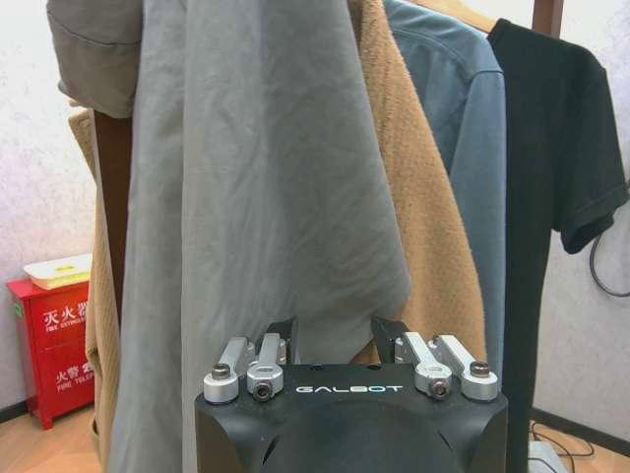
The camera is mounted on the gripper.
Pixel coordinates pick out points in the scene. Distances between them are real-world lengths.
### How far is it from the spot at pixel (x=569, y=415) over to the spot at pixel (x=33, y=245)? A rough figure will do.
228 centimetres

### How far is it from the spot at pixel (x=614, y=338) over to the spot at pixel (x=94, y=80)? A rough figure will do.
176 centimetres

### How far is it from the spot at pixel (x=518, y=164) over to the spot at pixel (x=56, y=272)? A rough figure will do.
165 centimetres

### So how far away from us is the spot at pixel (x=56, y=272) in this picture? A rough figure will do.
151 centimetres

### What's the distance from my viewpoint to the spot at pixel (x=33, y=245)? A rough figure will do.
157 centimetres

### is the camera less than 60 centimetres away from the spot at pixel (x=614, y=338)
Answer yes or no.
no

